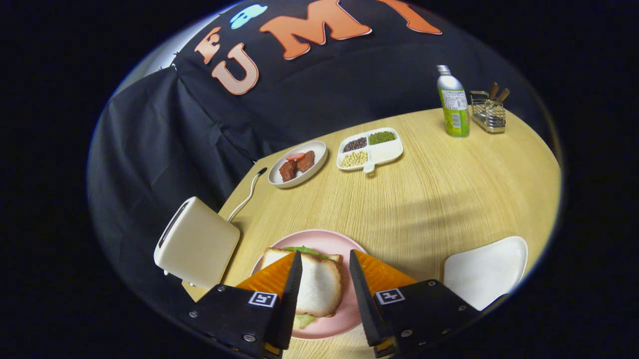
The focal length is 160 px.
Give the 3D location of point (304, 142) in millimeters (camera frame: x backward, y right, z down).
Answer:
(-812, -102, -257)

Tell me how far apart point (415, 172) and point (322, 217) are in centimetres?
20.2

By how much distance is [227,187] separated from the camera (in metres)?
0.960

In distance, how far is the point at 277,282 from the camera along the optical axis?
0.285ft

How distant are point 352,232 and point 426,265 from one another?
132mm

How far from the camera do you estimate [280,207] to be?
39.3cm

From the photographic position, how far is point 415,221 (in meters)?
0.208

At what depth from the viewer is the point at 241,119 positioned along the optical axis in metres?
0.822

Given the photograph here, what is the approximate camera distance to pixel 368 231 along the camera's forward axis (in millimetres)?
237

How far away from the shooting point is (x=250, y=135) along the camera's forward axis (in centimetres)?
93.0

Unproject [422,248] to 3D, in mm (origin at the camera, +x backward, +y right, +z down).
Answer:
(-173, 128, 95)

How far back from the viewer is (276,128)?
80.0cm

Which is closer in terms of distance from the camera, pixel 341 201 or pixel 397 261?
pixel 397 261

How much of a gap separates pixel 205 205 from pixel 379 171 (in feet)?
1.281

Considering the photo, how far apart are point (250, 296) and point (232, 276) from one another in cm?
31.8

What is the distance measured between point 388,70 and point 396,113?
0.204 meters

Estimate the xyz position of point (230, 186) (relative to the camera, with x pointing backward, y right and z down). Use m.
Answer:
(-0.971, -0.630, 0.006)

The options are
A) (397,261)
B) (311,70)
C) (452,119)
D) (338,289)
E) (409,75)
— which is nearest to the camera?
(338,289)

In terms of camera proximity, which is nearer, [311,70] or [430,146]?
[430,146]

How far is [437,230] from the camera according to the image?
0.180 metres

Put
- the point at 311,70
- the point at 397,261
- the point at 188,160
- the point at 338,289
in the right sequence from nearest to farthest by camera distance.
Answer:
the point at 338,289, the point at 397,261, the point at 311,70, the point at 188,160

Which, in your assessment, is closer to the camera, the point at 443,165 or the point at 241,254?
the point at 443,165

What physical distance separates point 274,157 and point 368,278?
69.9cm
